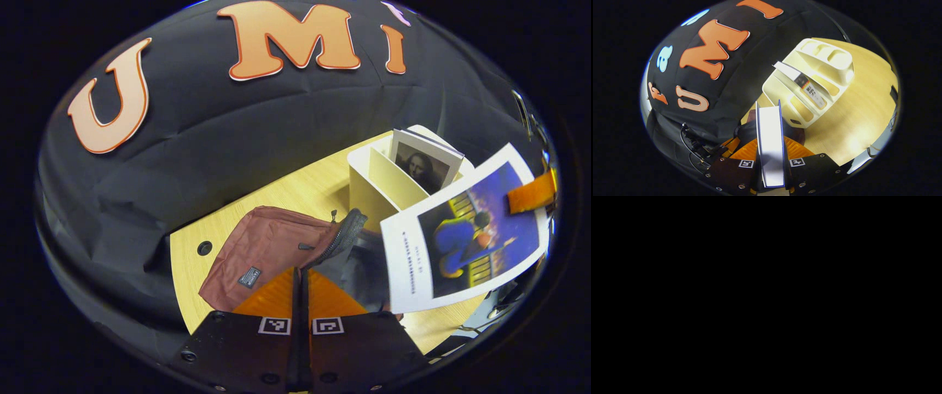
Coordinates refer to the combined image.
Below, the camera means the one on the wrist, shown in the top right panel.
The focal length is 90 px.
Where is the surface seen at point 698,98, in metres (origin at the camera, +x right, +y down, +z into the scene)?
(-0.484, -0.019, 0.471)

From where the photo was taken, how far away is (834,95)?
0.995ft

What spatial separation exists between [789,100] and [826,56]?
32.1 cm

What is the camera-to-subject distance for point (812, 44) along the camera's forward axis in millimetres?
268

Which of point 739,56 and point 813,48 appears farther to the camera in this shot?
point 739,56

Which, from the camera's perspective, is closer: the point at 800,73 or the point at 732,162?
the point at 732,162

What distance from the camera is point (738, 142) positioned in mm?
282

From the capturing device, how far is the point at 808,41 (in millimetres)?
270

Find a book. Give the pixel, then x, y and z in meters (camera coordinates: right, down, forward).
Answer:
[770, 141], at (0.004, 0.068, 0.114)

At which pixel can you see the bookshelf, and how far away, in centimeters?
[824,58], 23.4 centimeters

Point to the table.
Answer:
[854, 119]

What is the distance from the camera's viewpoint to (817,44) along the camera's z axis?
245mm

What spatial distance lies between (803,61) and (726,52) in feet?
1.295

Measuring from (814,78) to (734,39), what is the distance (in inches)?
18.87

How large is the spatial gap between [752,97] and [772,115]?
0.585 metres

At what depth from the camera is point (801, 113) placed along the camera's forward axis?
398 mm

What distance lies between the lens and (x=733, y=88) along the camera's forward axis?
1.809ft

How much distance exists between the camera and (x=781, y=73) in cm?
37.2

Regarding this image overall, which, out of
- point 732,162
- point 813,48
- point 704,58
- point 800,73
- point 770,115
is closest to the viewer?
point 732,162

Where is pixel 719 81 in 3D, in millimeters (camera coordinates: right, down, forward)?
(-294, -131, 464)
